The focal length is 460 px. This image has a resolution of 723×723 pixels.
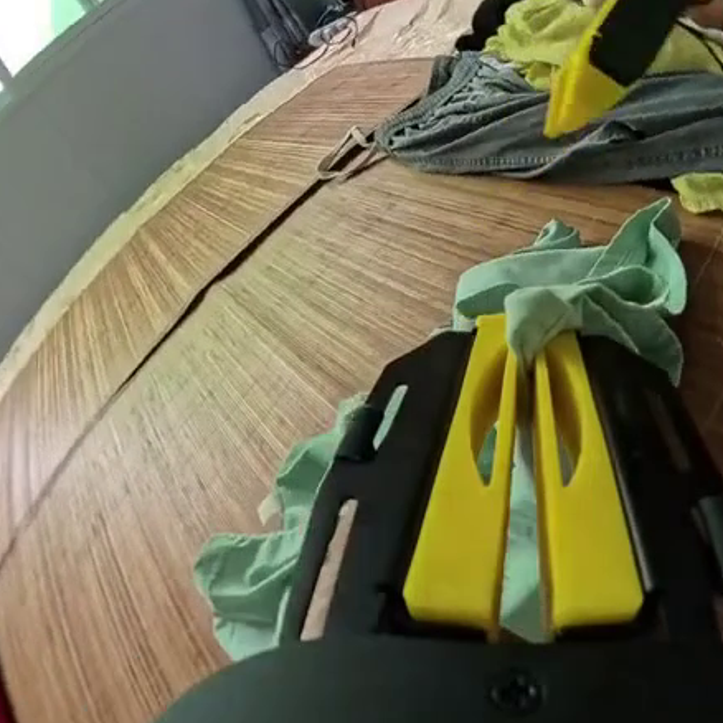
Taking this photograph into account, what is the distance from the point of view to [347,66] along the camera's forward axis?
53.87 inches

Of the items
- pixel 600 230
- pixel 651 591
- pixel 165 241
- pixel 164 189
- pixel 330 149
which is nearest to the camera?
pixel 651 591

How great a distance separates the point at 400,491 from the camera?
0.265ft

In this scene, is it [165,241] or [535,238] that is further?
[165,241]

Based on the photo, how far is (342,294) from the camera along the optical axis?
2.080 feet

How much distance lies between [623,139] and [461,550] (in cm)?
52.9

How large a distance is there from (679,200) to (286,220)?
66.1 centimetres

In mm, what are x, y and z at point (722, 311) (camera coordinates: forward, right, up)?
(326, 317, 43)

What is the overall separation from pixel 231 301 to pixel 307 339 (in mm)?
230

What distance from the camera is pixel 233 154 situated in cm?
131.9

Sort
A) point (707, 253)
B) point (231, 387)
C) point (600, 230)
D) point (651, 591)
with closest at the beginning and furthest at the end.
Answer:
point (651, 591), point (707, 253), point (600, 230), point (231, 387)

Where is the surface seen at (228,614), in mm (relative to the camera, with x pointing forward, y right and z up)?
(410, -139, -234)

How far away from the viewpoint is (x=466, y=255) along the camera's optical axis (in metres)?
0.552

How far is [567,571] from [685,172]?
0.533 meters

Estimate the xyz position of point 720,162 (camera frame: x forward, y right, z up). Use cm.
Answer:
(37.2, 37.9, 22.2)

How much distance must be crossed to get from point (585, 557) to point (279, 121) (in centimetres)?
146.6

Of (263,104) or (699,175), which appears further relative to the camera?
(263,104)

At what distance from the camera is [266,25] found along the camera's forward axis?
2163 millimetres

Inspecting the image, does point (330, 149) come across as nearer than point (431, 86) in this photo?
No

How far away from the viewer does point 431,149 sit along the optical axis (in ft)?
2.163

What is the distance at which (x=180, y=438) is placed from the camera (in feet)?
2.127

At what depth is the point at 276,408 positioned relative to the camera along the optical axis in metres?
0.574

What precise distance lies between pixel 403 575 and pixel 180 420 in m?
0.662
